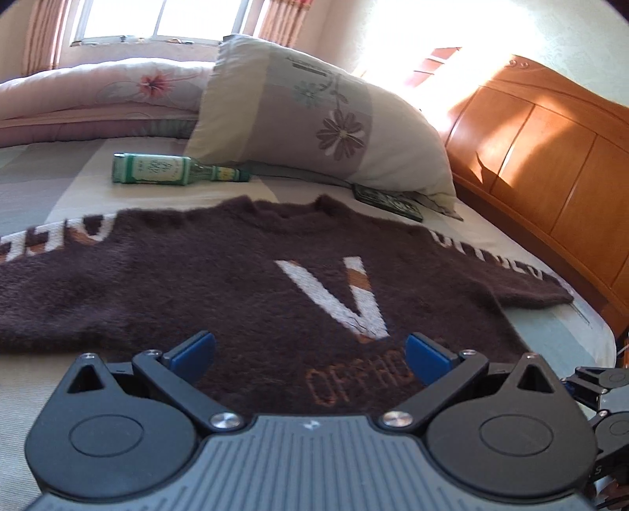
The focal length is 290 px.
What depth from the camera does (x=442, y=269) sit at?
0.38m

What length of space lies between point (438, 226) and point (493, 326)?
0.33 meters

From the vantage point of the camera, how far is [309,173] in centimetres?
56.9

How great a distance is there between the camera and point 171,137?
62.7 centimetres

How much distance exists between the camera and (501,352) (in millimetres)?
268

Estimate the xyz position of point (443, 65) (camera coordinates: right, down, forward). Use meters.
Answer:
(0.591, -0.893, 0.981)

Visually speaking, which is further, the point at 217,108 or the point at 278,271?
the point at 217,108

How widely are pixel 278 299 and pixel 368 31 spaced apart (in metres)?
2.01

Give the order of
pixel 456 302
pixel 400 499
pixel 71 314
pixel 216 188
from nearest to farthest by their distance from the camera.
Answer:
1. pixel 400 499
2. pixel 71 314
3. pixel 456 302
4. pixel 216 188

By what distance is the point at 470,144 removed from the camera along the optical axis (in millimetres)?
874

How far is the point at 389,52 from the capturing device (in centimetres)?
127.3

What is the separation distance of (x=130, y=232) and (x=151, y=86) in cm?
46.8

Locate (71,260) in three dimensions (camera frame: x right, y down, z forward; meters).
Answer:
(-0.223, -0.005, 0.205)

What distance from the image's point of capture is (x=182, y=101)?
55.9cm

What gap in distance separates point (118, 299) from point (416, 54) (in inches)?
62.19

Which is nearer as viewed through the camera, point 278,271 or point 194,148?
point 278,271

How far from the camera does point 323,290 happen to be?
0.28 meters
